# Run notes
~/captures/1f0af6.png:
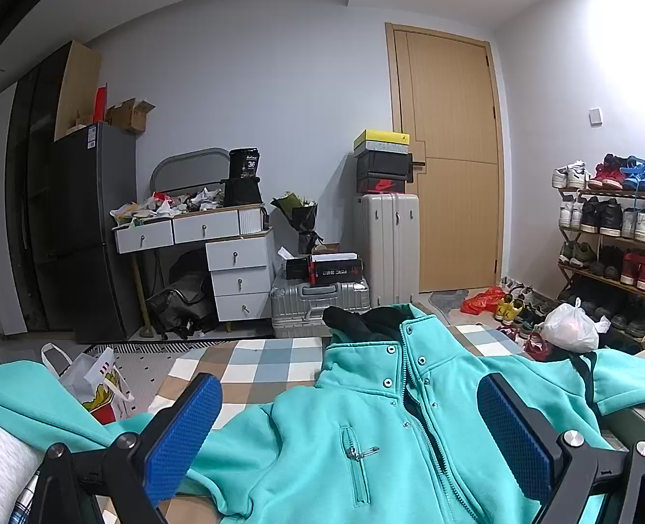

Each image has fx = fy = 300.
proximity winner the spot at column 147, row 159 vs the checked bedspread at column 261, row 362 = checked bedspread at column 261, row 362
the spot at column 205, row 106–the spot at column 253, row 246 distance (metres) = 1.06
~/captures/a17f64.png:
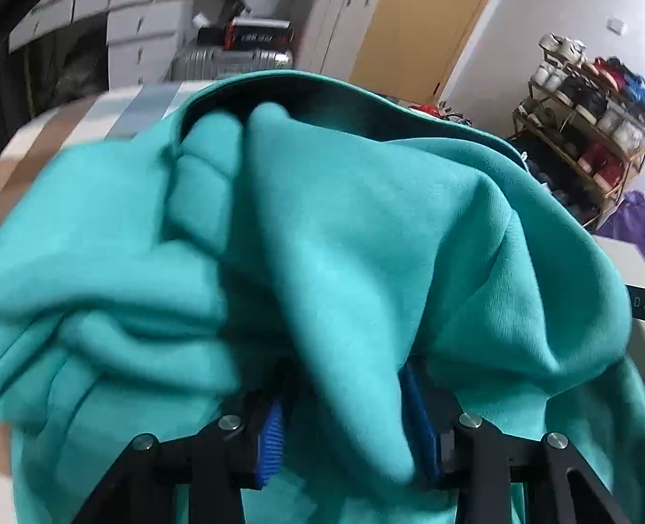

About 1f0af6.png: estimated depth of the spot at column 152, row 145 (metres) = 1.69
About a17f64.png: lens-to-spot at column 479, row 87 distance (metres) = 1.49
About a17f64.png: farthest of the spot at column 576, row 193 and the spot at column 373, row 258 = spot at column 576, row 193
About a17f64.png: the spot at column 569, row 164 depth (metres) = 0.87
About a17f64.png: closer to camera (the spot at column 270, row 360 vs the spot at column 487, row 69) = spot at column 270, row 360
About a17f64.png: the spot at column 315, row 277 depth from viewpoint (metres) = 0.08
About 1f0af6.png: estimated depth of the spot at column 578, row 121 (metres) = 1.10
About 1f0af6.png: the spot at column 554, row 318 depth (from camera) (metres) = 0.99
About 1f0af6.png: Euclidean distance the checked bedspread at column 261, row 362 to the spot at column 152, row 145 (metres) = 1.86
